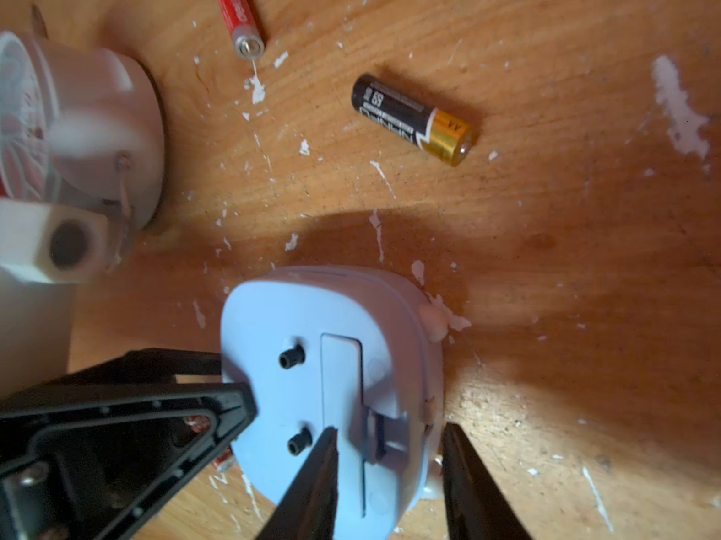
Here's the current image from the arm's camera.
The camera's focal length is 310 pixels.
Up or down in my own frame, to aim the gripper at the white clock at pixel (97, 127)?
Shift up.
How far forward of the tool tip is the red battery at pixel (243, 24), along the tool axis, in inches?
Still 4.5 in.
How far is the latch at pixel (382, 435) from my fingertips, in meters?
Roughly 0.005 m.
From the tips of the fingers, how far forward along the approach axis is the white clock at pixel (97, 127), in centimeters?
It's 11.2 cm.
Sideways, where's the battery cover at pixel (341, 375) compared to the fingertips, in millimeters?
About 18 mm to the left.
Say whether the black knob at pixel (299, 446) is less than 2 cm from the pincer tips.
No
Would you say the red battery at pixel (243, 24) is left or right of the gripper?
Should be left.
